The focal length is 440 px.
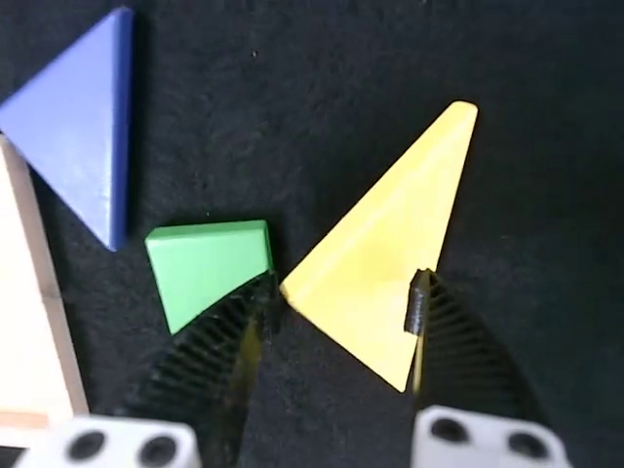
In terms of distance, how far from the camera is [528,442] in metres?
0.073

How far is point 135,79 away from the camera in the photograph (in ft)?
0.373

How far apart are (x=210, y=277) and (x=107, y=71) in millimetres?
60

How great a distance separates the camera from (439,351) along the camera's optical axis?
3.77 inches

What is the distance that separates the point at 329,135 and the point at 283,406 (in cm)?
10.2

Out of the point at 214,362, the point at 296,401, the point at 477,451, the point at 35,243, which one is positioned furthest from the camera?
the point at 296,401

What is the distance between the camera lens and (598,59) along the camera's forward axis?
0.108 meters

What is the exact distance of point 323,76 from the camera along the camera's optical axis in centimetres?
11.2

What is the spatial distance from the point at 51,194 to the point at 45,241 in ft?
0.053

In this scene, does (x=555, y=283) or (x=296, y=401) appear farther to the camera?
(x=296, y=401)

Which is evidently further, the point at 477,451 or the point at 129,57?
the point at 129,57

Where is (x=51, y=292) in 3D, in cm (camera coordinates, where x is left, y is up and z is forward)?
(8.1, -2.1, 14.2)

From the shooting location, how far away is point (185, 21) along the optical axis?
108 mm

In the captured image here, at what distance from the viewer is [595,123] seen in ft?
0.377

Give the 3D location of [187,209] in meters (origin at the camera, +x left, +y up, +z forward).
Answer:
(0.035, 0.005, 0.129)

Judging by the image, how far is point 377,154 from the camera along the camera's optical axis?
0.394ft

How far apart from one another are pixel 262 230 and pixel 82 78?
0.058 m
